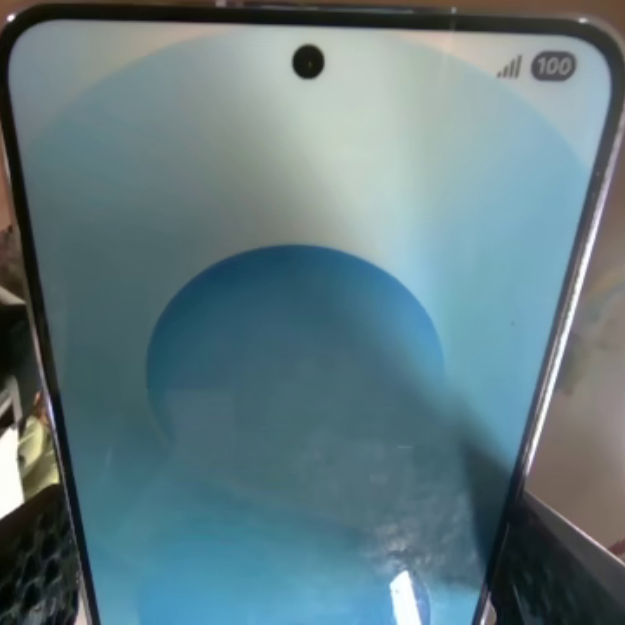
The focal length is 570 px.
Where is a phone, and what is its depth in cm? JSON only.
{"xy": [308, 176], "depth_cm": 6.6}
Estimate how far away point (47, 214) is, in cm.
6.9
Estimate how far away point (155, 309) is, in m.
0.07
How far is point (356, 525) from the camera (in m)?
0.09
